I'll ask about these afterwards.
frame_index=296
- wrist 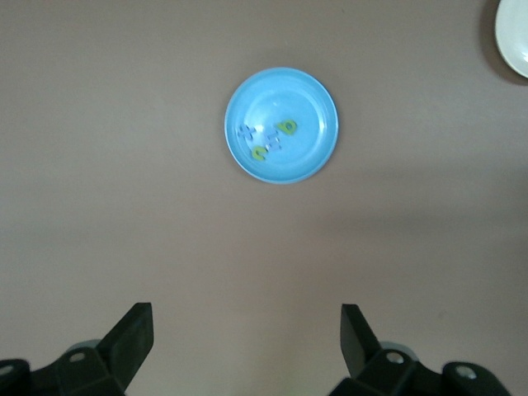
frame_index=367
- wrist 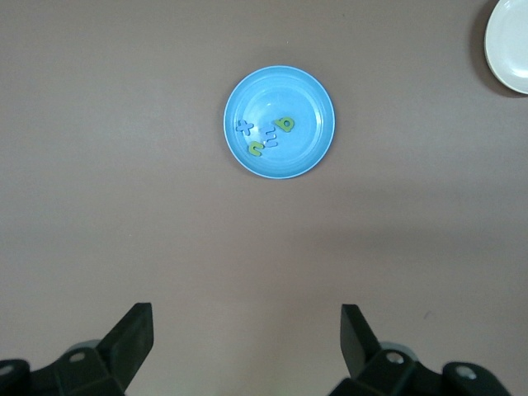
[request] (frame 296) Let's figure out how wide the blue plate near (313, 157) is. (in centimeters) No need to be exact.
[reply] 20cm.
